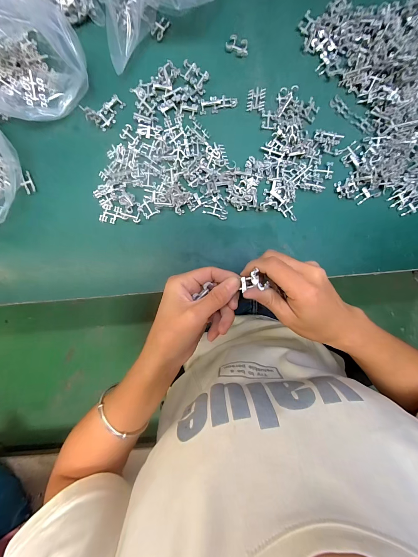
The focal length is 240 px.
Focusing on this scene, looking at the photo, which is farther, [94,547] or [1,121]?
[1,121]

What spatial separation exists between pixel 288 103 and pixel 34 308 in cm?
118.3

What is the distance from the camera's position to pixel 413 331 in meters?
1.080

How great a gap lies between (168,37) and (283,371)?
1.536ft

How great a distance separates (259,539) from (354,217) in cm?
35.4

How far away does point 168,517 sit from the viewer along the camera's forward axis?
0.162 m

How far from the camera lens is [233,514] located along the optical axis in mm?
154

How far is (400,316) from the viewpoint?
3.511ft

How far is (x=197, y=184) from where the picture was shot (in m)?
0.329

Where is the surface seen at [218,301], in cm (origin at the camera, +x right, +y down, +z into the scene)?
(0.8, 2.1, 22.5)

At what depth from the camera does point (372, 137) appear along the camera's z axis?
33.2cm

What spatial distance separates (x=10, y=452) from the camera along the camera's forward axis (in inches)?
40.72

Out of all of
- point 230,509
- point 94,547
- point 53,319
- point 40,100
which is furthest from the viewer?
point 53,319

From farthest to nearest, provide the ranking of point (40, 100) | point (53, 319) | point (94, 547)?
point (53, 319) → point (40, 100) → point (94, 547)

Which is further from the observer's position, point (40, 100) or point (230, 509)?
point (40, 100)

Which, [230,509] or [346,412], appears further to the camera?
[346,412]

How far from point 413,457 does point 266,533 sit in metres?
0.108

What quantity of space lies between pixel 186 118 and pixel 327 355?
0.411 meters

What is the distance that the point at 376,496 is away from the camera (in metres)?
0.153

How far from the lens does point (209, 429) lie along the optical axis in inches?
7.66

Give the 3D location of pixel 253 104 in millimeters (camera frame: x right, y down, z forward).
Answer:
(62, -243, 336)

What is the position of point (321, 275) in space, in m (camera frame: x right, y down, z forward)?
(0.099, -0.003, 0.211)

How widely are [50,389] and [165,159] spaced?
1128mm
